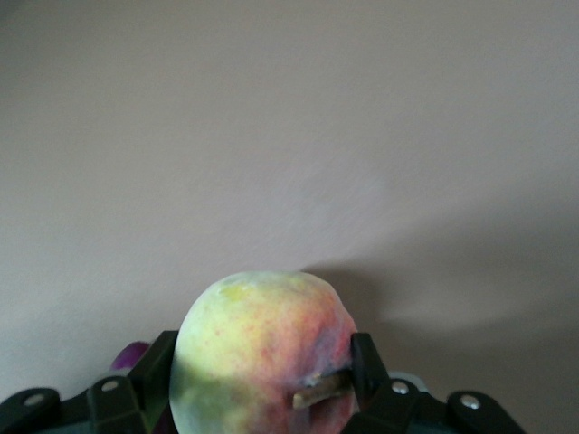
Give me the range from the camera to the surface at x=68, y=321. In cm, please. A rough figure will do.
26 centimeters

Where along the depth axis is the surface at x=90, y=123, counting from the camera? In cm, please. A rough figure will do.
26 centimeters

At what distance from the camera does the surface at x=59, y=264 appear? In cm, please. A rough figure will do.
27 centimeters

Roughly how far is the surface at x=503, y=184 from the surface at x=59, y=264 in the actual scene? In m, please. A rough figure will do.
0.30 meters

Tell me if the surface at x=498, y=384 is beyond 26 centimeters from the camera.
no

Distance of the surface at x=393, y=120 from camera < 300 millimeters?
yes

